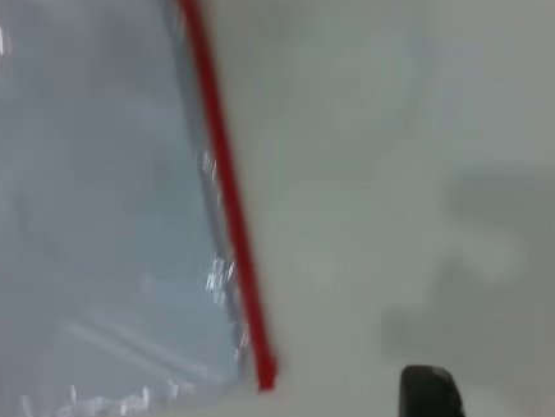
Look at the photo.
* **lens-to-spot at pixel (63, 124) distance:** 428 mm
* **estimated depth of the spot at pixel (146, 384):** 427 mm
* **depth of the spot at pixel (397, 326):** 411 mm
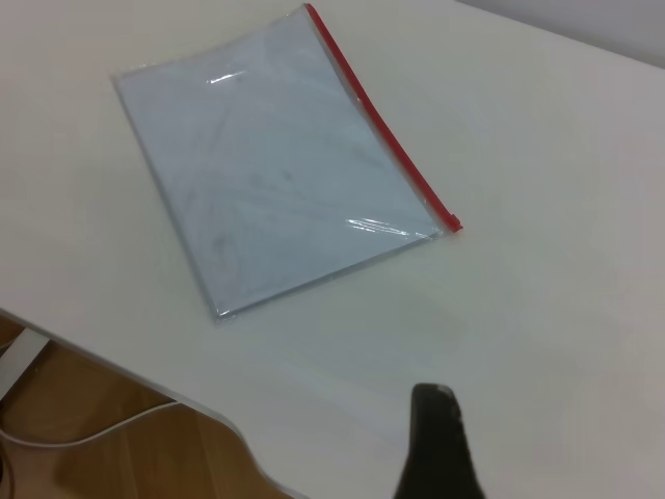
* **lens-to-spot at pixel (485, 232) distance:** 571 mm
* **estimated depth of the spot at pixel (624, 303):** 538 mm
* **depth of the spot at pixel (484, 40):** 715 mm
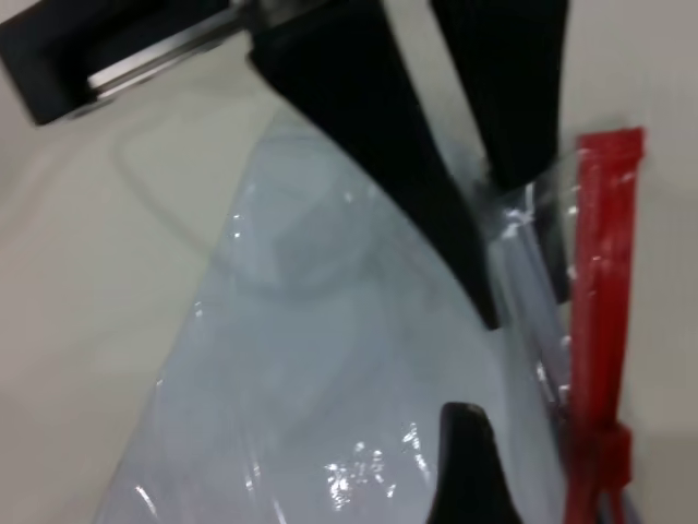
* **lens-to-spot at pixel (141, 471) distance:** 266 mm
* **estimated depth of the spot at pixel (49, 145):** 329 mm
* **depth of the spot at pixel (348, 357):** 259 mm
